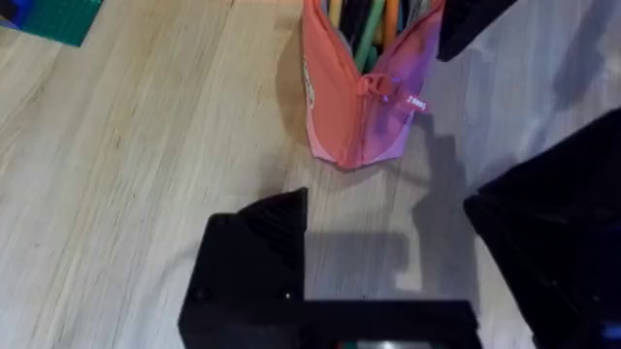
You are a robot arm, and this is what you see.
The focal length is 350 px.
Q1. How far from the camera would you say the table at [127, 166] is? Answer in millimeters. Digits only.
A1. 296

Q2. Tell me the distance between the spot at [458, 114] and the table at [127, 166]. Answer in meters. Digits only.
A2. 0.29

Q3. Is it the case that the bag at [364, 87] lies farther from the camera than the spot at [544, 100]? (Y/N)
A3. N.

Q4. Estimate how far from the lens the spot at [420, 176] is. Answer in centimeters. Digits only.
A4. 30

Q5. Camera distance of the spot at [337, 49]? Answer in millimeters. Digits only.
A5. 226

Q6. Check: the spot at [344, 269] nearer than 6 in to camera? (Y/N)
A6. N.

